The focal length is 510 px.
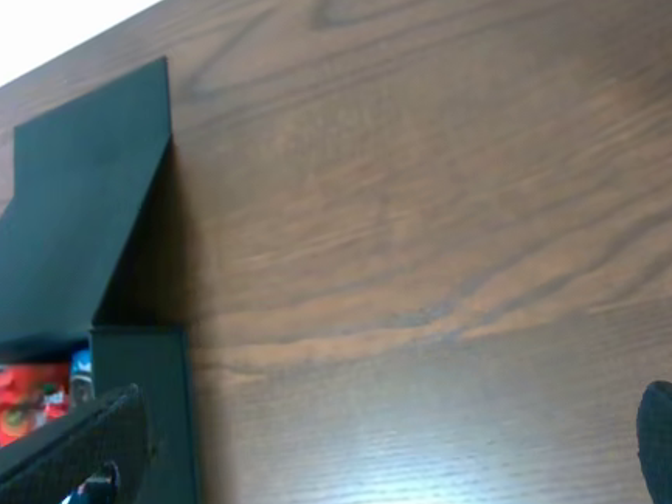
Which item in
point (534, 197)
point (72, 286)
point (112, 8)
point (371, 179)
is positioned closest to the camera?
point (534, 197)

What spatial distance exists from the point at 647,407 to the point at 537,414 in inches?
8.30

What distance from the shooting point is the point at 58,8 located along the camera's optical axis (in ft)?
1.63

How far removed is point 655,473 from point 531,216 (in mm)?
227

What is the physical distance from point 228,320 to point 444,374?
6.62 inches

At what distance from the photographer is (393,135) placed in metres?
0.34

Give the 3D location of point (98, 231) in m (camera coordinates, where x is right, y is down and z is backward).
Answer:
(-0.178, -0.016, -0.398)

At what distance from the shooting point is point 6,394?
16.26 inches

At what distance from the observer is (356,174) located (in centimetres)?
35.3

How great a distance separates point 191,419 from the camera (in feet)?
1.26

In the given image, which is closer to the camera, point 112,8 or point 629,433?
point 629,433

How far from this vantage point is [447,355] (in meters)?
0.31

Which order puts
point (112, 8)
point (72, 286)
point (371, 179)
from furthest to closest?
point (112, 8) > point (72, 286) > point (371, 179)

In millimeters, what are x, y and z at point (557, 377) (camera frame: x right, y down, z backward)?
(126, 71, -275)

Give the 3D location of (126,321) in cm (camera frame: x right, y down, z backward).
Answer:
(-17.1, 5.7, -43.4)

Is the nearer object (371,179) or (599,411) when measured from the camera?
(599,411)

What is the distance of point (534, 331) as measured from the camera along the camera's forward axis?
28.4 centimetres

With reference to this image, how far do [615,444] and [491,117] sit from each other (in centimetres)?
20.4

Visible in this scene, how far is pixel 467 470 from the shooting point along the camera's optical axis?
29.1 cm

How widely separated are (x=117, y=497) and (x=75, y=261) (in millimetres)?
333

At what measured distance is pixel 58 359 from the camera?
0.41m

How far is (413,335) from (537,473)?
0.10 m
